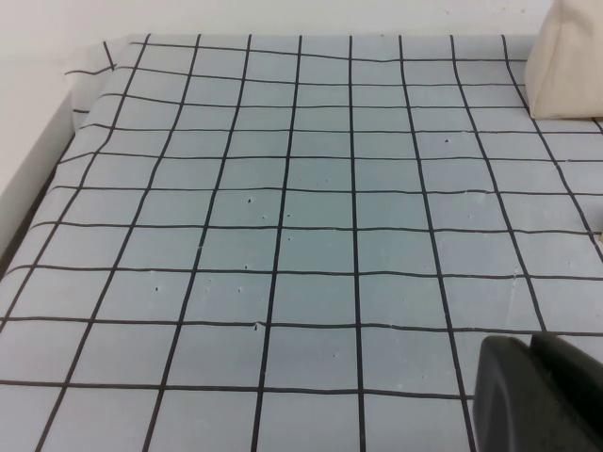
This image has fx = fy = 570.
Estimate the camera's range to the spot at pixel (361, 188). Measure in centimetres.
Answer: Roughly 41.0 centimetres.
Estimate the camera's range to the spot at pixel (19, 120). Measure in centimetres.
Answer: Roughly 50.9 centimetres.
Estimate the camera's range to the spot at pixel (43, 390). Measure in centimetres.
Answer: Roughly 28.9 centimetres.
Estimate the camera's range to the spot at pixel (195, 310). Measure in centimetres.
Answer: Roughly 32.6 centimetres.
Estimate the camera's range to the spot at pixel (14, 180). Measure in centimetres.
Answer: Roughly 43.8 centimetres.
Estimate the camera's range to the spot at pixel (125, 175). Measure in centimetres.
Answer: Roughly 43.0 centimetres.
